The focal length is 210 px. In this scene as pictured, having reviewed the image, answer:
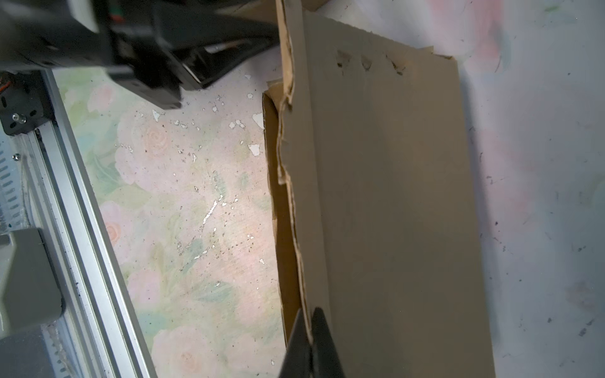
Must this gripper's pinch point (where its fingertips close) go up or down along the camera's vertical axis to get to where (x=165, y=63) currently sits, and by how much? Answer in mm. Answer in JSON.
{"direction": "up", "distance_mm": 131}

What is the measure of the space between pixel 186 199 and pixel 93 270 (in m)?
0.16

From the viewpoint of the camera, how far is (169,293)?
0.27 m

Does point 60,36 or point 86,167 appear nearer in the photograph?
point 60,36

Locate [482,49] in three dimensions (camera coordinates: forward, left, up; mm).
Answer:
(240, -197, 157)

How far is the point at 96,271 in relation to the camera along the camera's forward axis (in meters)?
0.29

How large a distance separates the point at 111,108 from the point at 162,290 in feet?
0.78

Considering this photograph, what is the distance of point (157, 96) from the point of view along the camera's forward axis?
15.1 centimetres

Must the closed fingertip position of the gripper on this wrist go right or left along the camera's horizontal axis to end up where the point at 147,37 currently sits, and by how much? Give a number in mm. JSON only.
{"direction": "left", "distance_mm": 85}

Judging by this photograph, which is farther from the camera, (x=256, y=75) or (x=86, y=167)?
(x=86, y=167)

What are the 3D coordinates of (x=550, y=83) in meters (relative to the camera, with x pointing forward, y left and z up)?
(0.232, -0.265, 0.118)

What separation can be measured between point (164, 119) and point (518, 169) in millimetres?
427

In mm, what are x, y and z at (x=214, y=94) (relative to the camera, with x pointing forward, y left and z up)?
(272, 119, 124)

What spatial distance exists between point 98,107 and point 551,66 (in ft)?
1.81

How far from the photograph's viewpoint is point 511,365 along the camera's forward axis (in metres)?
0.23

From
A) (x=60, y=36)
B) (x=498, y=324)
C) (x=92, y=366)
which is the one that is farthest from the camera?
(x=92, y=366)

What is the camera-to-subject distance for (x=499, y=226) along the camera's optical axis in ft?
0.77

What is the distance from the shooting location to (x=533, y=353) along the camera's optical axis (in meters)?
0.23

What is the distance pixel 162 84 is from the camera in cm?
14.6

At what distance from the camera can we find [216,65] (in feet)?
0.53

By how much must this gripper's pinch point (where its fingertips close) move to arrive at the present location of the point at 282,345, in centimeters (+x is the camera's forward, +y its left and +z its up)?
(16.1, 2.9, -11.5)

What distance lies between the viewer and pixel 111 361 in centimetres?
28.1

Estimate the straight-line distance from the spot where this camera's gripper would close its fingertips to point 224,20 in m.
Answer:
0.16

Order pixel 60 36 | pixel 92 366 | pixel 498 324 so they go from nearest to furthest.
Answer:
pixel 60 36 < pixel 498 324 < pixel 92 366

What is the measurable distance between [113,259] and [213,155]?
188mm

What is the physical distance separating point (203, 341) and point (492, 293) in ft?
1.12
